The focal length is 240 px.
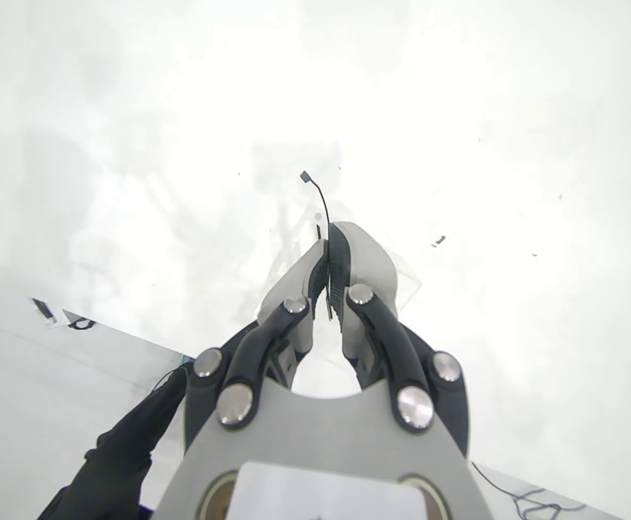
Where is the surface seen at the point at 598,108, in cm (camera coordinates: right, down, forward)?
(19.1, -10.2, 13.9)

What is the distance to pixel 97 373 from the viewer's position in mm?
1253

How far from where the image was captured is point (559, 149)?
0.151 m

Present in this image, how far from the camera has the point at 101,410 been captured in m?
1.342

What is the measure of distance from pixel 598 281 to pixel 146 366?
1515 millimetres

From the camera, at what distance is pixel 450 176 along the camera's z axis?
166mm

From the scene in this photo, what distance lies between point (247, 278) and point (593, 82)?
0.944 feet

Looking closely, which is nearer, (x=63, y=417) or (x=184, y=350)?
(x=184, y=350)

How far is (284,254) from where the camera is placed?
0.205m

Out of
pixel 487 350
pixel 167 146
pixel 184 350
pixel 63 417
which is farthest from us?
pixel 63 417

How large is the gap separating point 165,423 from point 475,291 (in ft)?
3.339

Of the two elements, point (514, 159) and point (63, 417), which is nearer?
point (514, 159)

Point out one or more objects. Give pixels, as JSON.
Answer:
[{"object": "black zip tie", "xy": [324, 199]}]

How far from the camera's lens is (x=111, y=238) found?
216mm

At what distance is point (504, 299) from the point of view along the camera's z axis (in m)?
0.200

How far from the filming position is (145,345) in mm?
1160

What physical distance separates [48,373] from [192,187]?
1746 mm

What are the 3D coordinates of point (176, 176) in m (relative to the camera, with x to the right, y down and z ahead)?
(-0.111, -0.068, 0.189)
